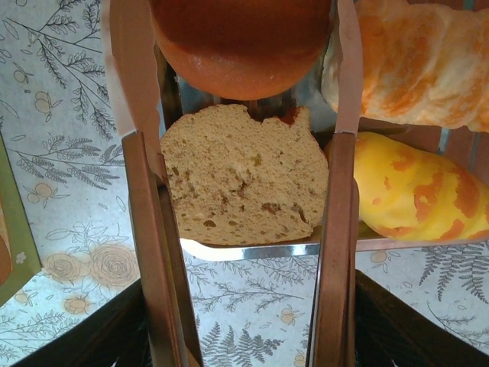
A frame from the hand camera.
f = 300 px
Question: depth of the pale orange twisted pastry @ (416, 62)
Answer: 13.9 cm, roughly.

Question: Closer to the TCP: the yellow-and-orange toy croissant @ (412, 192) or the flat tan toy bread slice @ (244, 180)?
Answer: Go with the flat tan toy bread slice.

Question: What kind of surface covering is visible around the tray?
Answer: A pale cloth or covering with a plant print

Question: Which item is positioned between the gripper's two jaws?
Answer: The tan bread slice

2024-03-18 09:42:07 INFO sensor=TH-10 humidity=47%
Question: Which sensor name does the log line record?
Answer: TH-10

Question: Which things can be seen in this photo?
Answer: A tan bread slice, a round brown bun, a pale twisted pastry, a yellow-and-orange pastry, a shiny tray, a green-edged object and a gripper's two jaws are in view.

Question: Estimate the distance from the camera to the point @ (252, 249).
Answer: It's roughly 21.8 cm from the lens.

